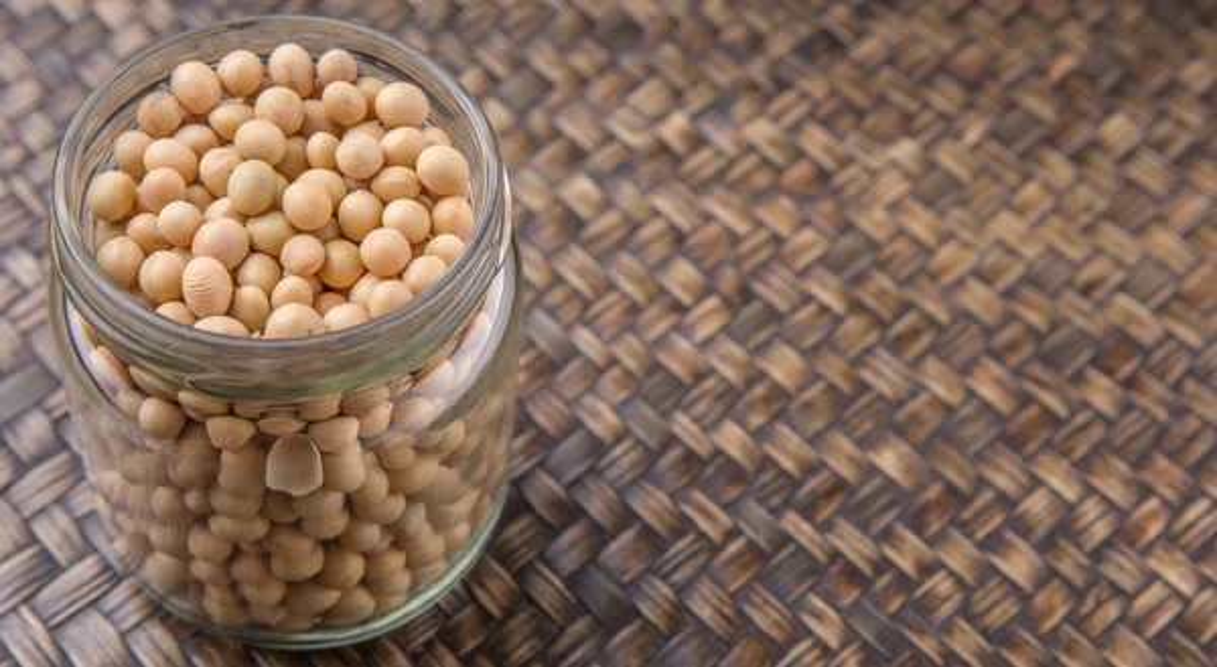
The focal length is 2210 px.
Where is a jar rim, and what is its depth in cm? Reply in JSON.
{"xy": [282, 347], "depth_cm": 31.3}
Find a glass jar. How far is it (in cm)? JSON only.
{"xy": [293, 400], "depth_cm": 32.4}
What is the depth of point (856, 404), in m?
0.411
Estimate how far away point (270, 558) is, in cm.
35.2
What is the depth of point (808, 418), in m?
0.410
